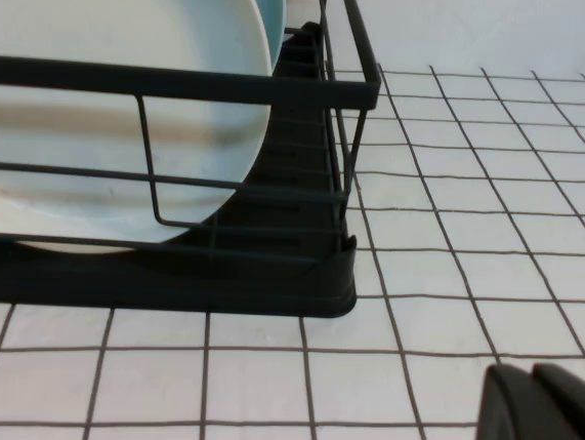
The distance between the camera and the white plate at pixel 109,24 comes out to 28.3 centimeters.
distance from point 190,438 to the white plate at pixel 109,24 is roughly 19.3 centimeters
The scene depth at point 19,51 is 28.4 centimeters.
Of point 374,356 and point 56,36, the more remote from the camera is point 374,356.
The depth of point 190,438 is 28.1 centimeters.
